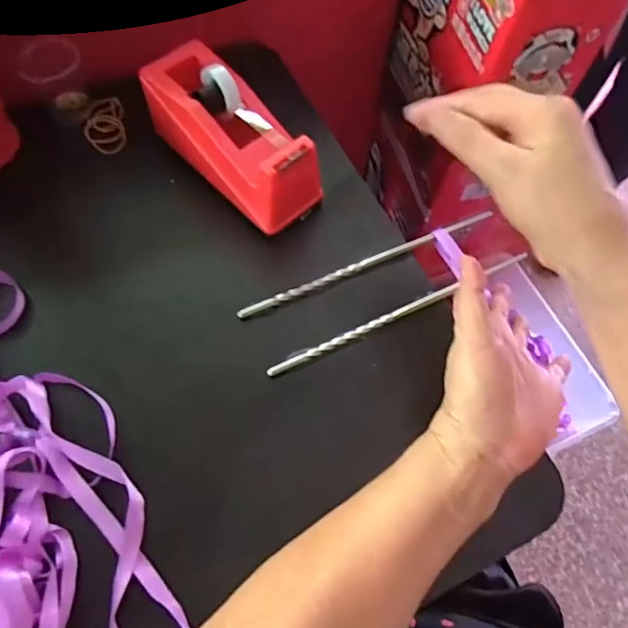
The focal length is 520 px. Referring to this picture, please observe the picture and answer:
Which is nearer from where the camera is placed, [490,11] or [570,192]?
[570,192]

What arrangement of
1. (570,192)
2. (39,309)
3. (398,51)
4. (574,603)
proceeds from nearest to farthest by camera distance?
1. (570,192)
2. (39,309)
3. (398,51)
4. (574,603)

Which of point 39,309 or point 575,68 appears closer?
point 575,68

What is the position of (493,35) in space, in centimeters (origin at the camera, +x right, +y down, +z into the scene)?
(15.1, -23.5, 43.8)

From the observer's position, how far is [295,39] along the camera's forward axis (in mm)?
730

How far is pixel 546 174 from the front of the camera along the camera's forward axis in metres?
0.258

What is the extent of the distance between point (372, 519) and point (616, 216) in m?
0.198

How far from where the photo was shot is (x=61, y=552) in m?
0.298

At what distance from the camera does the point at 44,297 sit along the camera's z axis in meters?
0.548

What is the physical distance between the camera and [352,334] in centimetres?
37.5

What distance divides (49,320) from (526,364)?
1.555 ft

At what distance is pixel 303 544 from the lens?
0.909 feet

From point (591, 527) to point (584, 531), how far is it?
0.052ft

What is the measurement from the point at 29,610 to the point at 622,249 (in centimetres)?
35.7

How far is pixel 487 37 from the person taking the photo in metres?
0.445

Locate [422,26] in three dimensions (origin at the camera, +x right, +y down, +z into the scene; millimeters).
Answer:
(116, -308, 555)

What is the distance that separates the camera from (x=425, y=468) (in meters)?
0.288

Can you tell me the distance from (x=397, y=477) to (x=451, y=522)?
0.037 meters

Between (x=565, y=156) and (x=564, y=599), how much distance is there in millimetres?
1046

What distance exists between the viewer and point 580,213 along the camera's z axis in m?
0.256

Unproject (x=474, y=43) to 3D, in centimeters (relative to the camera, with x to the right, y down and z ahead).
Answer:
(14.4, -24.2, 46.5)

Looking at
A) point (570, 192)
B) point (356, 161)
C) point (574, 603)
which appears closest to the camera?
point (570, 192)

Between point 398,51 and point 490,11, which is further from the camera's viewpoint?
point 398,51
